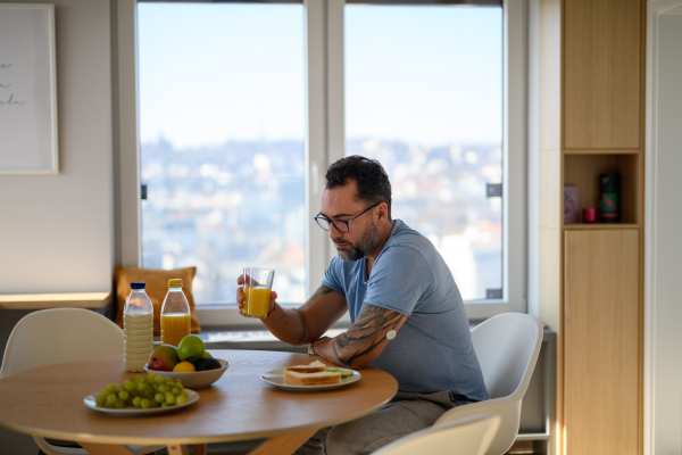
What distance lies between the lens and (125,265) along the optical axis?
122 inches

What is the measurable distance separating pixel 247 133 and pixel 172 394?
6.57 feet

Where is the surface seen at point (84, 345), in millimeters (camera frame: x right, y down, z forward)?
(-974, 447, 2361)

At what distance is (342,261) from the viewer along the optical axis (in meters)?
2.23

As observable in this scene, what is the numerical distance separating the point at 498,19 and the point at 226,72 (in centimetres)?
145

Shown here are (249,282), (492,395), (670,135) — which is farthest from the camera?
(670,135)

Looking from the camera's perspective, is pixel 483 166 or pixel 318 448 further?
pixel 483 166

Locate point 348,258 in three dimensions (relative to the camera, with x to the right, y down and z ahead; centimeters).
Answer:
(2, 10, 205)

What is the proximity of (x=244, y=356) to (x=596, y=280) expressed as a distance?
177cm

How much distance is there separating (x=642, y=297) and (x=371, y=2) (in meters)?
1.97

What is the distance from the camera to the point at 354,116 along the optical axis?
3227 millimetres

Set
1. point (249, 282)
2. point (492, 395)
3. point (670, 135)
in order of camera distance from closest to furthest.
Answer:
point (249, 282) → point (492, 395) → point (670, 135)

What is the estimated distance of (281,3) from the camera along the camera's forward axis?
3168 mm

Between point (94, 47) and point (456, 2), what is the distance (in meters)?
1.82

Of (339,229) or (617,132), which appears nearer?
(339,229)

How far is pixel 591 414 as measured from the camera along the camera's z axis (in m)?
2.91

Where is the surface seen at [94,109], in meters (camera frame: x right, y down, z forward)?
(-1.16, -0.55, 2.92)

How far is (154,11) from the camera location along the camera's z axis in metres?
3.11

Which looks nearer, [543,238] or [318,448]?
[318,448]

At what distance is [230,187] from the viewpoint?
3.18 metres

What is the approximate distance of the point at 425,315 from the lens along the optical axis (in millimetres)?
1931

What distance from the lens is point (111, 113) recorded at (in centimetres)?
306

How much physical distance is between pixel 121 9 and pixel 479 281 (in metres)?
2.29
